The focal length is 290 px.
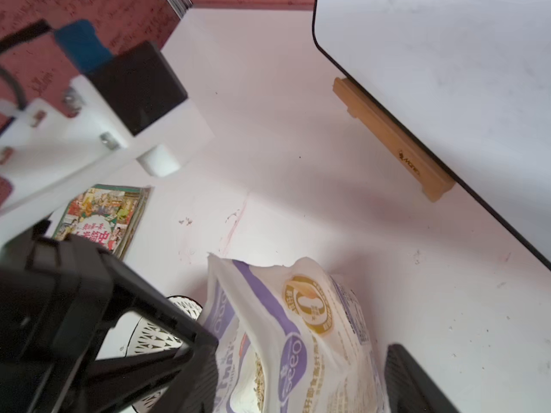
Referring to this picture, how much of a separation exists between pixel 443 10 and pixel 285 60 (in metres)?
0.314

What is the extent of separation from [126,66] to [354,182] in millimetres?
305

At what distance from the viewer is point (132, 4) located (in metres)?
0.654

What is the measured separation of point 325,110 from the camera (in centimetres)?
43.5

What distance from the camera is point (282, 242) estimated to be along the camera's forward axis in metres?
0.384

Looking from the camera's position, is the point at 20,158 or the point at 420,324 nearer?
the point at 20,158

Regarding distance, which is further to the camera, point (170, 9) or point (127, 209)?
point (170, 9)

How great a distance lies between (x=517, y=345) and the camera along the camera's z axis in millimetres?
255

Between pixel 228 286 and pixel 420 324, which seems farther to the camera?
pixel 420 324

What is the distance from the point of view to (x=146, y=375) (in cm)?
14.8

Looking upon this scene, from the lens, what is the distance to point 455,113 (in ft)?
0.838

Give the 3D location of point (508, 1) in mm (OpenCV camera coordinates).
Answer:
(166, -136, 190)

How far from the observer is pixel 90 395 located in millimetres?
132

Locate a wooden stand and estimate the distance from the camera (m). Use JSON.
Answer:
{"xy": [389, 136], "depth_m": 0.320}

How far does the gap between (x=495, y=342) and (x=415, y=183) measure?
0.562ft

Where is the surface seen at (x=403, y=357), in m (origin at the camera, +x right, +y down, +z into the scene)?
(0.038, 0.041, 0.084)

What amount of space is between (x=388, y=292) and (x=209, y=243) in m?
0.251

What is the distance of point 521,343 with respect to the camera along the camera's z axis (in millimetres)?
255

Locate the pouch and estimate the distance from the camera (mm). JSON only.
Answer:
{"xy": [318, 316], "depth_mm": 189}
